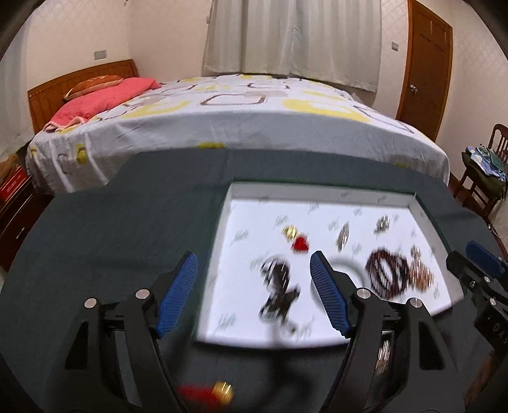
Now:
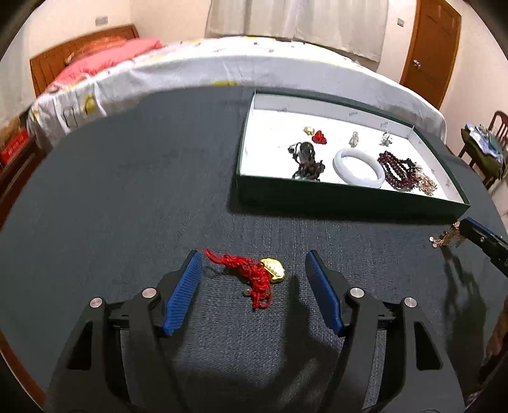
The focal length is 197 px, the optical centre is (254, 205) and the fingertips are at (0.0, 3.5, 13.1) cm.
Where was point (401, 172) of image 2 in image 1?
[393, 272]
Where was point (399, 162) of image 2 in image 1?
[392, 259]
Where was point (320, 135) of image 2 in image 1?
[301, 243]
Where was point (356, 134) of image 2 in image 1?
[346, 227]
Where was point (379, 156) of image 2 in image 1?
[369, 259]
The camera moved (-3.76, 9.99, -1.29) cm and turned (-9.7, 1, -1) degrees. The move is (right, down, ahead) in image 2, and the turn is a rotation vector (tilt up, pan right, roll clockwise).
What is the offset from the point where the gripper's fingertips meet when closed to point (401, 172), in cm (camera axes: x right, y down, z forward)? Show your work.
Same point in image 1: (393, 272)
Lens distortion: too large to triangulate
Depth by eye: about 21.4 cm
Right of the camera: about 20.4 cm
Down from the camera: about -4.6 cm
From the fingertips = (right, down, depth) - fingertips = (20.4, -4.6, 21.4) - (0.0, 3.5, 13.1) = (20.4, -8.1, 8.3) cm
Between the fingers? no
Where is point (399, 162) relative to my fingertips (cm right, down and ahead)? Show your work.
Same point in image 1: (392, 259)
Lens distortion: too large to triangulate
Depth by eye: about 22.3 cm
Right of the camera: about 21.0 cm
Down from the camera: about -6.2 cm
From the fingertips = (right, down, depth) - fingertips = (21.0, -6.2, 22.3) - (0.0, 3.5, 13.1) = (21.0, -9.7, 9.2) cm
Between the fingers? no
